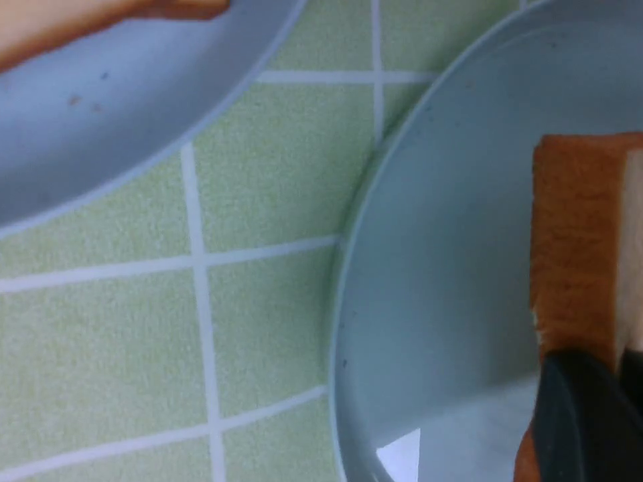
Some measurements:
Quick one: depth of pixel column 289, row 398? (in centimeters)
about 15.2 cm
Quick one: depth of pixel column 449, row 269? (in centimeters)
about 16.4 cm
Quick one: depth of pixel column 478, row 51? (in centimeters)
about 14.9 cm
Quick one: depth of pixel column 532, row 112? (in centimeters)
about 17.0 cm
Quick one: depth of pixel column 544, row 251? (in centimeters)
about 11.1 cm
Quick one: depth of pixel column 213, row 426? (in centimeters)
about 14.5 cm
